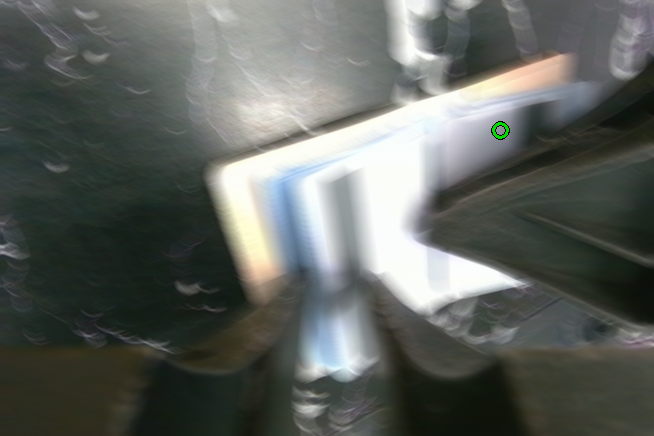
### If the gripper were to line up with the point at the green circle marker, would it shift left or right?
Right

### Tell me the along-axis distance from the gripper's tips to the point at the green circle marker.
4.8 cm

